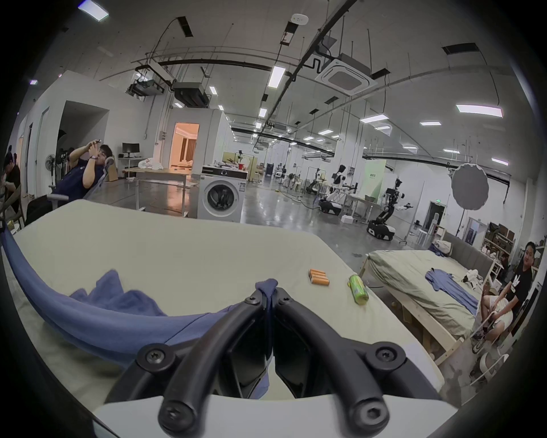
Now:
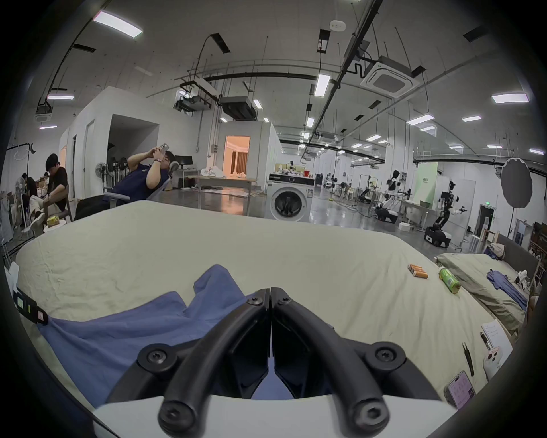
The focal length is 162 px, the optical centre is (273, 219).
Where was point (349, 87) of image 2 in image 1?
[306, 81]
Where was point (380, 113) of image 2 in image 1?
[335, 109]
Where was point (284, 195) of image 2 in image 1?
[219, 188]
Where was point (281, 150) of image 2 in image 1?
[234, 139]
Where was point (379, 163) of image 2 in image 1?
[330, 156]
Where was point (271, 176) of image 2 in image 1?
[204, 169]
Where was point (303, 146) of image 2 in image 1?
[256, 136]
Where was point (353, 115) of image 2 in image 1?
[309, 108]
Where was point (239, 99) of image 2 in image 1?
[192, 85]
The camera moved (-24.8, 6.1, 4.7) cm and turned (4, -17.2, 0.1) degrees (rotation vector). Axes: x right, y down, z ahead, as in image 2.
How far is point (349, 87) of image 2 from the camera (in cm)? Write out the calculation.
Match in image 1: (306, 81)
Lens distortion: too large to triangulate
Estimated depth ≈ 483.7 cm
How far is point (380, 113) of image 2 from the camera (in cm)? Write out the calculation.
Match in image 1: (335, 109)
Lens distortion: too large to triangulate
Estimated depth ≈ 486.4 cm
